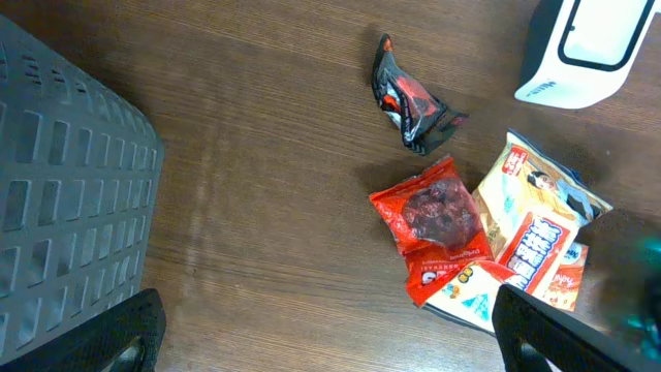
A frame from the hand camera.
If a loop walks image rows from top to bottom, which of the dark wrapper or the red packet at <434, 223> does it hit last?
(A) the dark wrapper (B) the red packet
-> (B) the red packet
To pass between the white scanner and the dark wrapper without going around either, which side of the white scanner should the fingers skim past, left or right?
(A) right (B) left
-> (B) left
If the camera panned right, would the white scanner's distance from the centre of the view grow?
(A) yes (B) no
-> (B) no
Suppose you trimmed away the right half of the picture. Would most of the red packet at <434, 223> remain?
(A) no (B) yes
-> (A) no
